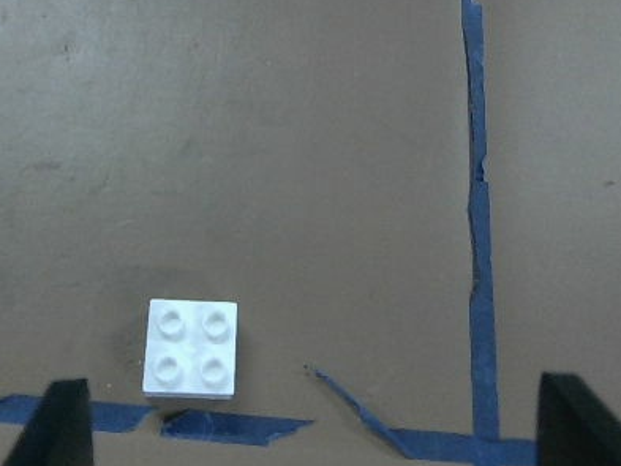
You're trying to reach the white block. Move left or right?
A) left
B) right
A
Please estimate how far the white block lies ahead of the gripper tips along its pointing axis.
A) 3.9 inches
B) 2.2 inches
A
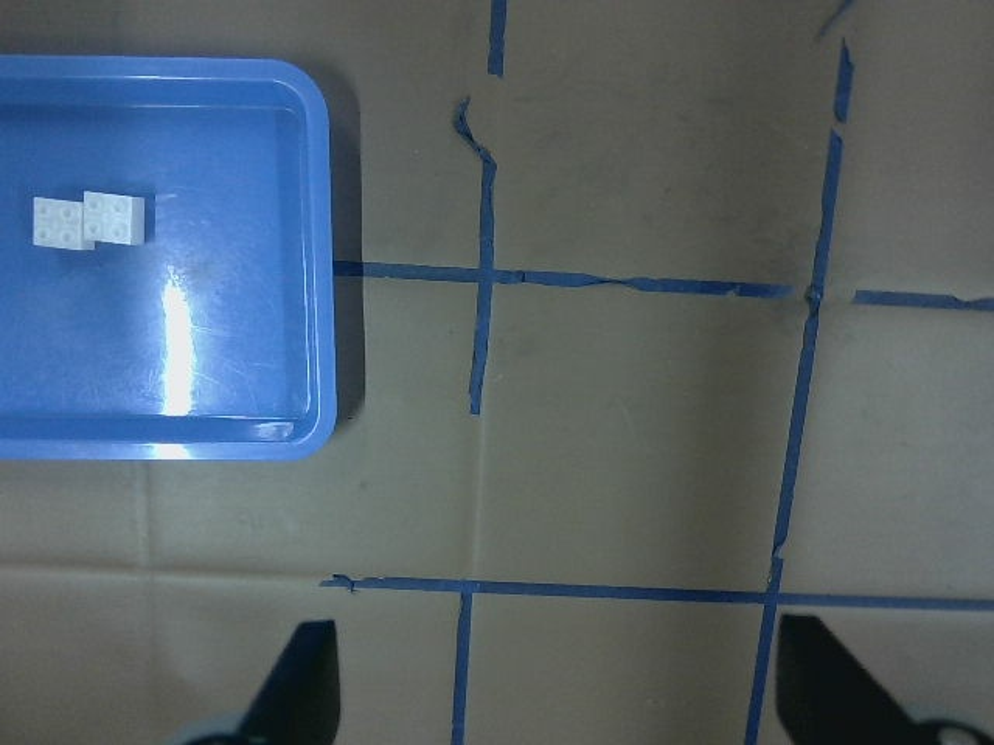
You're trying to reach the white block at (x=112, y=216). Move left or right?
A) left
B) right
A
Please estimate how far the white block at (x=112, y=216) lies ahead of the gripper tips along its pointing axis.
A) 3.5 inches
B) 8.3 inches
C) 12.9 inches
D) 5.4 inches
C
